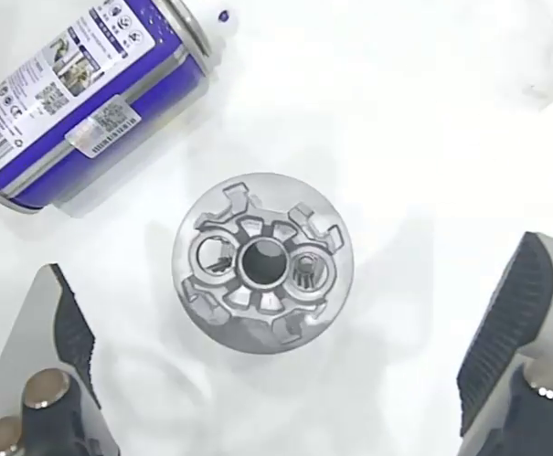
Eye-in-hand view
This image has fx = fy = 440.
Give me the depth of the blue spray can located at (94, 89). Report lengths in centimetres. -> 15.9 centimetres.
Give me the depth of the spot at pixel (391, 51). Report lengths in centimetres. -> 19.3 centimetres.
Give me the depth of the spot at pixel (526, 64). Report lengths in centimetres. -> 18.9 centimetres.
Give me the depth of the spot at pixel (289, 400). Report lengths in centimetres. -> 19.9 centimetres.
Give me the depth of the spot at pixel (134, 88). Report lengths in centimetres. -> 16.3 centimetres.
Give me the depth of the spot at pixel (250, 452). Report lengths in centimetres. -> 20.1 centimetres.
